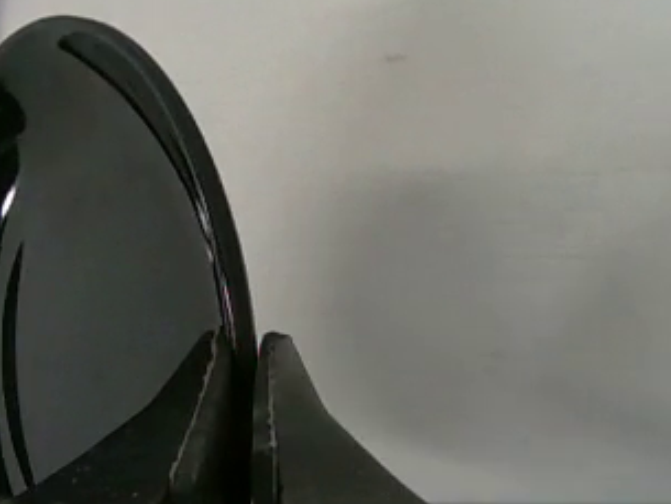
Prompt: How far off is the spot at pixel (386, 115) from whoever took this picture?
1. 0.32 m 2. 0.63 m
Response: 1.

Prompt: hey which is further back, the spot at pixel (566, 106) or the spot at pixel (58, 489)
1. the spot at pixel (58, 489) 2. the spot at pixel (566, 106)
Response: 2.

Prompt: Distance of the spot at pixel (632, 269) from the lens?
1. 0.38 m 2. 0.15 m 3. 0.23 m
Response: 3.

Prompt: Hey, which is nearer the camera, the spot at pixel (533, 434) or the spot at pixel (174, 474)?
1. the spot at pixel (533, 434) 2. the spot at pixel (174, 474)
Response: 2.

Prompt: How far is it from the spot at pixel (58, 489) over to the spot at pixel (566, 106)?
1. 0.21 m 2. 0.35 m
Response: 1.

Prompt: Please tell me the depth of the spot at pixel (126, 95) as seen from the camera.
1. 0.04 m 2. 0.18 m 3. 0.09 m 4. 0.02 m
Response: 2.

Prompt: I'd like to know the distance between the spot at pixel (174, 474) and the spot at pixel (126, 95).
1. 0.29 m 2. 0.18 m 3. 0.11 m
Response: 3.

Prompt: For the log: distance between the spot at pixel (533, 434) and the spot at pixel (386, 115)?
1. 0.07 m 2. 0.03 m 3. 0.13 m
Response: 3.

